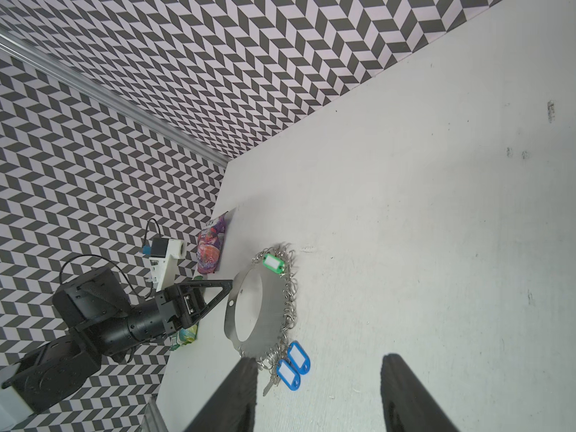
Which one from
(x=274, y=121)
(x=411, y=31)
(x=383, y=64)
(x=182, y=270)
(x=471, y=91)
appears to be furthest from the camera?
(x=182, y=270)

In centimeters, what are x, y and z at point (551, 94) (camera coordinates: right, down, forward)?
(23.0, -10.0, 19.8)

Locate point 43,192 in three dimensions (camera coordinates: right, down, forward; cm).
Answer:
(-56.1, -4.9, 60.4)

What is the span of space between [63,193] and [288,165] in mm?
558

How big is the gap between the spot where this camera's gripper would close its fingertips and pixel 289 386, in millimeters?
265

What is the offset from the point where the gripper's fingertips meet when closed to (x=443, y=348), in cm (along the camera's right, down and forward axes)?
(12.7, 5.2, 10.2)

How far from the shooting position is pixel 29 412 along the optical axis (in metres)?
0.327

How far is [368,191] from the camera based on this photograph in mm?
317

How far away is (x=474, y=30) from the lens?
27.9 cm

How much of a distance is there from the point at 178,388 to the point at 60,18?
28.41 inches

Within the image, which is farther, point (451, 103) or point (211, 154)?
point (211, 154)

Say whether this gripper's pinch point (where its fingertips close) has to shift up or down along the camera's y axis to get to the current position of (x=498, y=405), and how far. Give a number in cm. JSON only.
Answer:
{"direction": "down", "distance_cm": 7.4}

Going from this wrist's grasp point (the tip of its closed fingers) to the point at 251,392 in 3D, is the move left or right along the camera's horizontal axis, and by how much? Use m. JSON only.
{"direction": "left", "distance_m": 0.021}

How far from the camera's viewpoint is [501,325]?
0.171 m

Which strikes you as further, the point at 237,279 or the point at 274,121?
the point at 274,121

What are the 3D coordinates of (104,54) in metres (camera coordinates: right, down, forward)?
(-0.378, -0.312, 0.547)

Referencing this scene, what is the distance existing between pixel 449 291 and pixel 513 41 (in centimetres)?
25.0

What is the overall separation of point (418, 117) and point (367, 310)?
230mm

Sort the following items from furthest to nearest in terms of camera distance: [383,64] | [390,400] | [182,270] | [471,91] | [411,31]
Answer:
[182,270], [383,64], [411,31], [471,91], [390,400]

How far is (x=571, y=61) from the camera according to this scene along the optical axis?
7.69 inches

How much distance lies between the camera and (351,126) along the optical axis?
15.30 inches

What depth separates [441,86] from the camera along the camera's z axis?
0.287m

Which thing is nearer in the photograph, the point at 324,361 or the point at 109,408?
the point at 324,361

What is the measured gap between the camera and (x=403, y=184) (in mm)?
279

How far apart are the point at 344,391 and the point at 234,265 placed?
0.340 meters

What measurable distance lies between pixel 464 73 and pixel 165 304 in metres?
0.492

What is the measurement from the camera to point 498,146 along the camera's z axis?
216 mm
